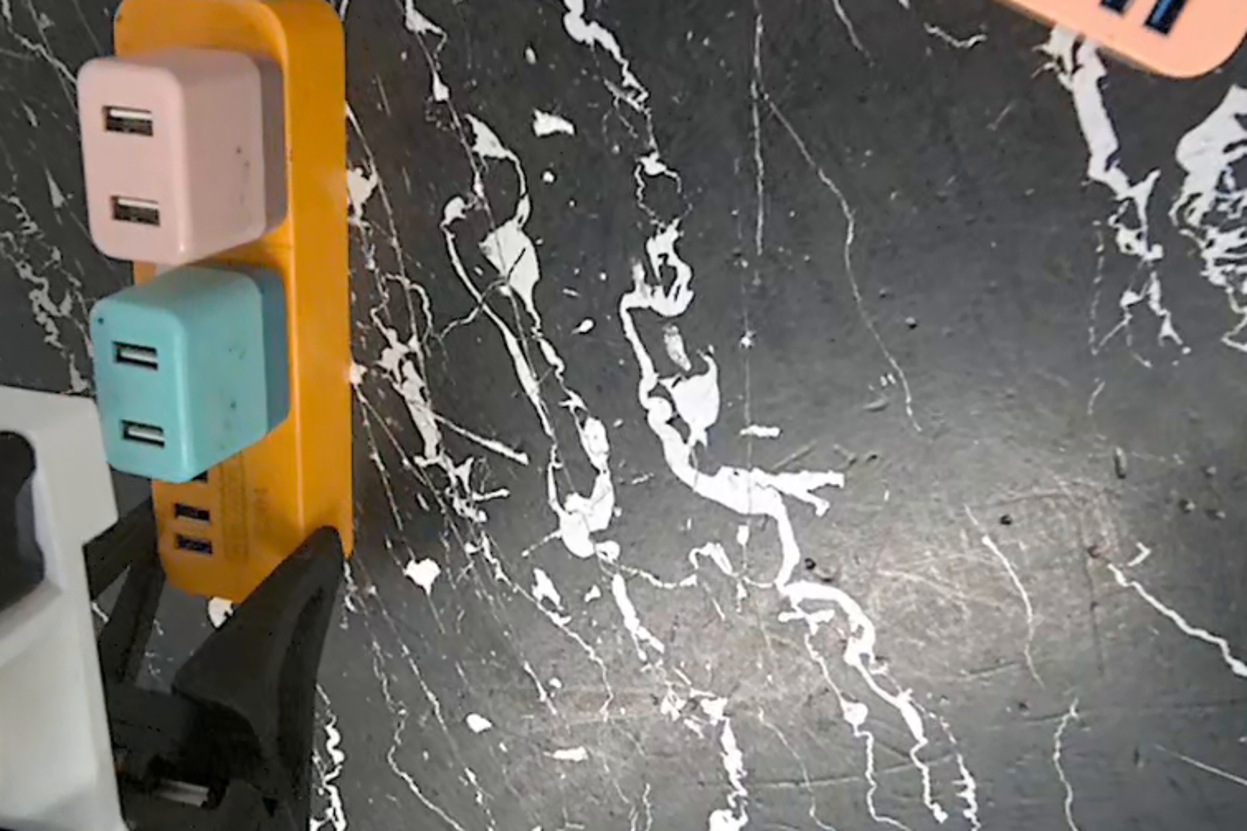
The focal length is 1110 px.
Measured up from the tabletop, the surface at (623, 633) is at 0 cm.
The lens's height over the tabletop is 28 cm.
